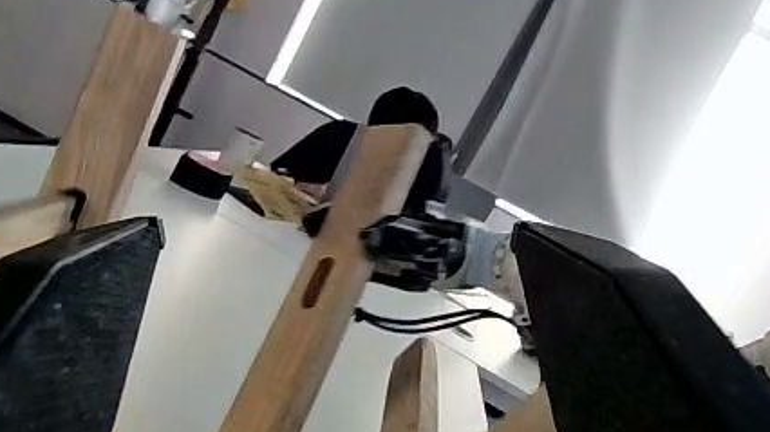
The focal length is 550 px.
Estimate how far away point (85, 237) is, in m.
0.081
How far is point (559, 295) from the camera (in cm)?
8.2
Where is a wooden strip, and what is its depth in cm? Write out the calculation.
Position in the image: (107, 132)
Edge pixels: (84, 191), (153, 24)
Apparent size = sqrt((153 - 84)^2 + (191 - 24)^2) = 181 px
Physical size: about 8.3 cm
Distance = focal length * physical size / apparent size = 550 * 8.3 / 181 = 25.2 cm
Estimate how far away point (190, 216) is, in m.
0.810
